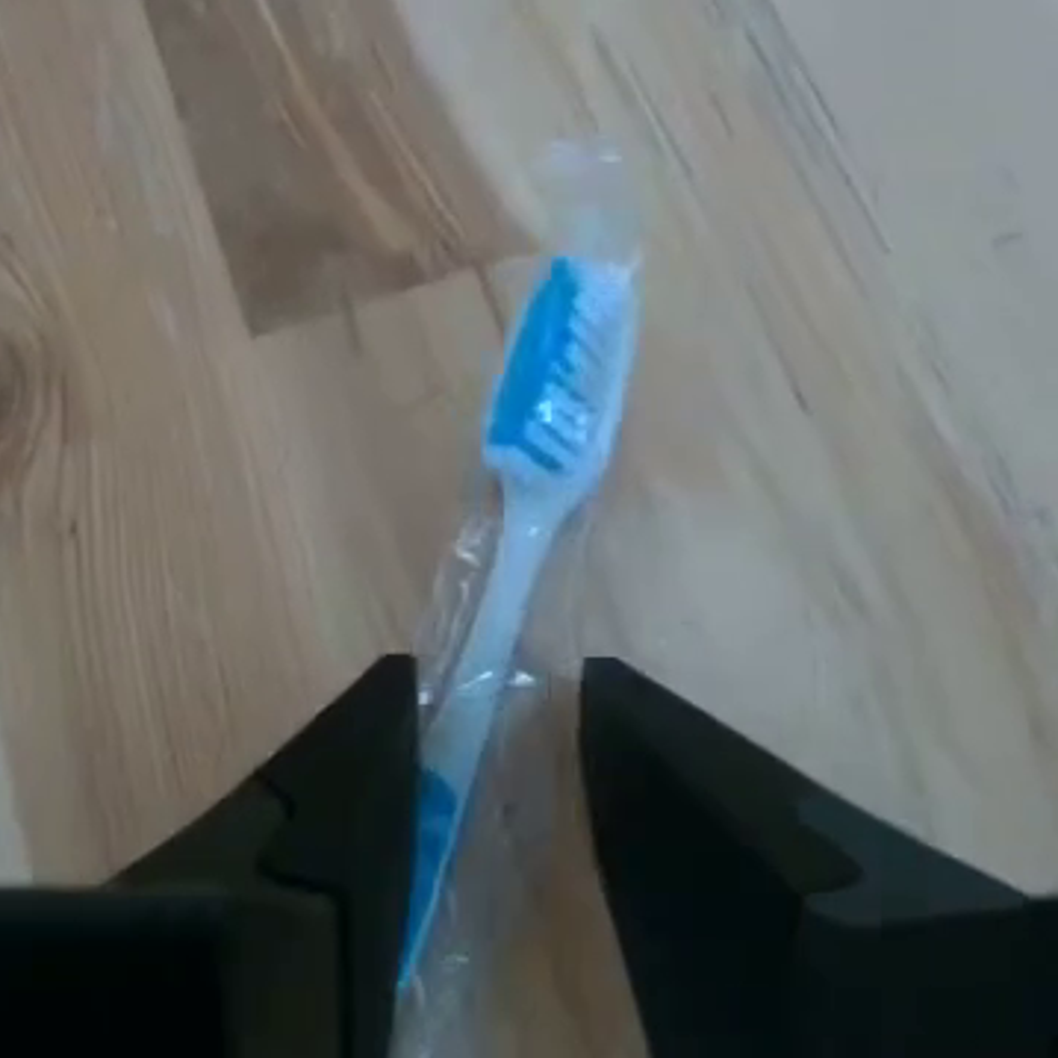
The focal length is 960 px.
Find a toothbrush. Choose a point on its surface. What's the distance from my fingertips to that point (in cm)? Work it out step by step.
Where the fingertips would meet: at (501, 695), depth ≈ 10.9 cm
Toothbrush: at (558, 405), depth ≈ 11.8 cm
Forward = object depth - fingertip depth = 11.8 - 10.9 = 0.9 cm
Right of the fingertips ≈ 0.8 cm
Down from the fingertips ≈ -3.4 cm
Total distance = sqrt(forward^2 + right^2 + down^2) = sqrt(0.9^2 + 0.8^2 + (-3.4)^2) = 3.6 cm
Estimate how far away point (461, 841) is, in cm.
11.2
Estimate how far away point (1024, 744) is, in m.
0.112
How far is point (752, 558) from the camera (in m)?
0.119
